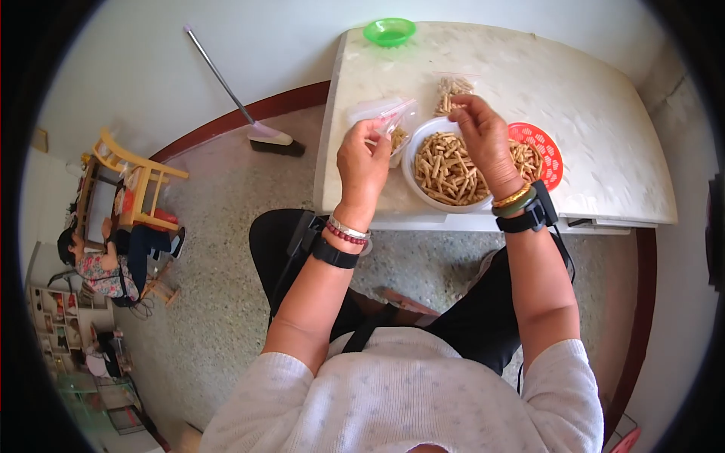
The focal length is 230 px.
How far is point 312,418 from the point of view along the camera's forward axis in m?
0.152

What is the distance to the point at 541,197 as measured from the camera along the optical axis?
268 millimetres

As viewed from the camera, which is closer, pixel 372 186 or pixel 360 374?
pixel 360 374

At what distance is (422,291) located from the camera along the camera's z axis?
2.824 feet

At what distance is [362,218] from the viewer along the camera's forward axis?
0.293 metres

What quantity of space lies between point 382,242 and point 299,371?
722mm

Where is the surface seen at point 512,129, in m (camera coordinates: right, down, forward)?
(0.313, -0.230, 0.410)

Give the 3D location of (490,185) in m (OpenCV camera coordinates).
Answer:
(0.153, -0.061, 0.267)

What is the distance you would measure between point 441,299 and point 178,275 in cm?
167.4

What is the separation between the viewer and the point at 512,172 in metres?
0.254

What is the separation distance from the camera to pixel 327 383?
206 mm

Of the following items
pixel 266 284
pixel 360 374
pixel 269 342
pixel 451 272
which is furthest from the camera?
pixel 451 272

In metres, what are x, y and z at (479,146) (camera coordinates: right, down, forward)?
(0.133, -0.107, 0.251)

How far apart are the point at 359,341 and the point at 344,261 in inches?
5.83

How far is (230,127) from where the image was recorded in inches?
47.49

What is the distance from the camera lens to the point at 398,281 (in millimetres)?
887

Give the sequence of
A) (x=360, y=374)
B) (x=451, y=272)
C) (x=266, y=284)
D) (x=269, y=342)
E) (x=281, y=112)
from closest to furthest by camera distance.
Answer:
(x=360, y=374) < (x=269, y=342) < (x=266, y=284) < (x=451, y=272) < (x=281, y=112)

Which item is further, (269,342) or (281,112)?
(281,112)

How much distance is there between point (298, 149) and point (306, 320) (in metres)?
0.944

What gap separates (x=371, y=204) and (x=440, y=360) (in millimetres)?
222

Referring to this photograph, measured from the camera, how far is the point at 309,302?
0.946ft

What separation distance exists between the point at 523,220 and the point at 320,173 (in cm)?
43.2
